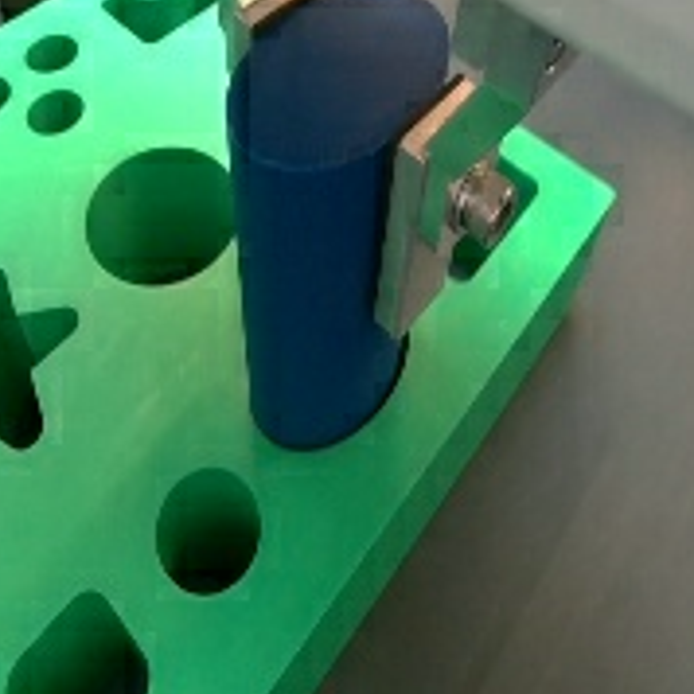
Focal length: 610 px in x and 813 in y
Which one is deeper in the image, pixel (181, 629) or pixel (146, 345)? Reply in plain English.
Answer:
The farther one is pixel (146, 345).
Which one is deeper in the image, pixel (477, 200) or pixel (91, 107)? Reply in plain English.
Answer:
The farther one is pixel (91, 107).
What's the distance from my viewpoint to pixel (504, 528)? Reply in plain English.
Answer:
Pixel (504, 528) sits about 215 mm away.
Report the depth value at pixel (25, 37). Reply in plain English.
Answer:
Around 240 mm.
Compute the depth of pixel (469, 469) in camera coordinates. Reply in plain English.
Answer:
Around 225 mm.
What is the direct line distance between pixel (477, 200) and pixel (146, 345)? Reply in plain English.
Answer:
Straight line: 106 mm.
